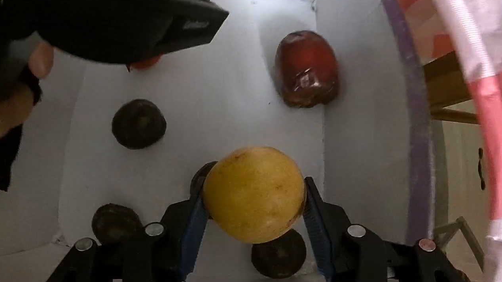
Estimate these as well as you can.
Query: Which has less clearance from the photo's bottom edge, the reddish apple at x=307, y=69 or the yellow round fruit at x=254, y=190?
Result: the yellow round fruit
Query: Flicking between left and right images of a stereo camera here, which would appear to jump more: the yellow round fruit at x=254, y=190 or the reddish apple?
Result: the yellow round fruit
Query: Picture a shutter sliding down over the image from the top. Which gets covered first: the yellow round fruit at x=254, y=190 or the reddish apple?
Result: the reddish apple
